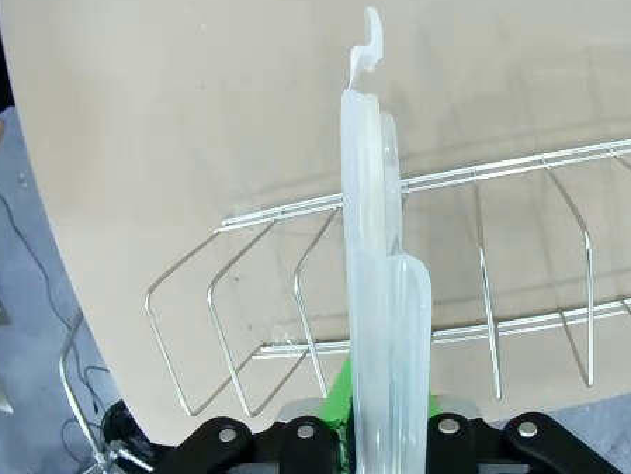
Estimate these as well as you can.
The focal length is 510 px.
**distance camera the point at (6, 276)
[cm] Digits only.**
169.1

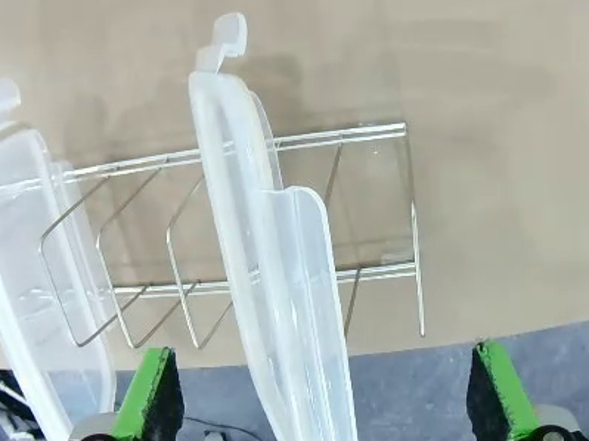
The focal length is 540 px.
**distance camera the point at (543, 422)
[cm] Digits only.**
9.6

